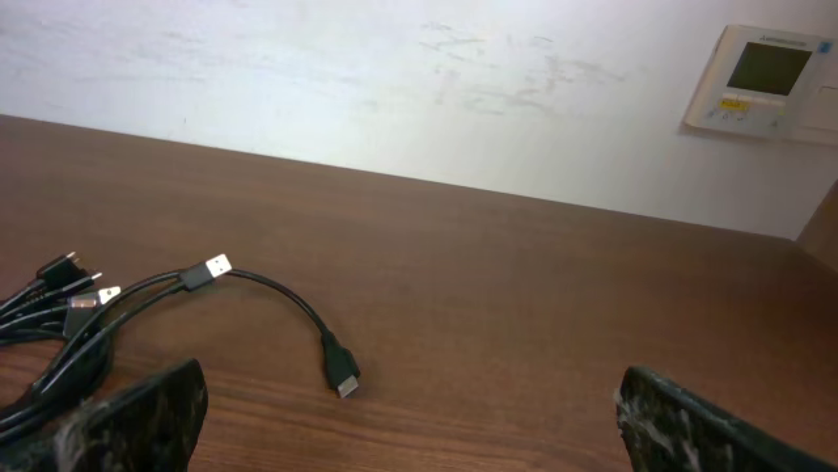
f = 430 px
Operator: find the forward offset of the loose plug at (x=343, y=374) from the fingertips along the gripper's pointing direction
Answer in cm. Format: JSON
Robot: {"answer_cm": 15.1}
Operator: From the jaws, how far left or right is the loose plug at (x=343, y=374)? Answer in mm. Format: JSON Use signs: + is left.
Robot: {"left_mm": 50}
